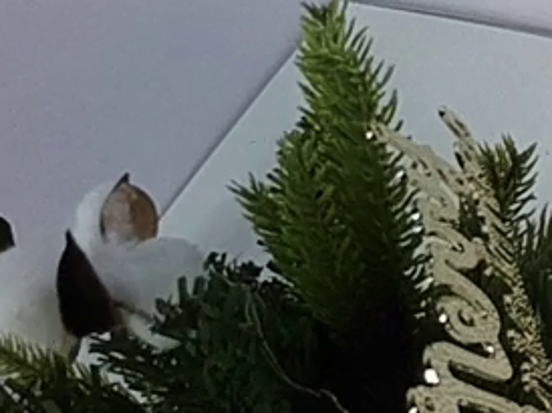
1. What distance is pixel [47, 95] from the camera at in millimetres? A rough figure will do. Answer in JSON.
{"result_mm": 678}
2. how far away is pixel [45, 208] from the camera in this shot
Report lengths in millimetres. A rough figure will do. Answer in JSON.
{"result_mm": 713}
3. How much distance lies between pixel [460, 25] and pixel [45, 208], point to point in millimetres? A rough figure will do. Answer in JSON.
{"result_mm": 476}
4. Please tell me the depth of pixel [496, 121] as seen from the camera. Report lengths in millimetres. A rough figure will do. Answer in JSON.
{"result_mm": 591}
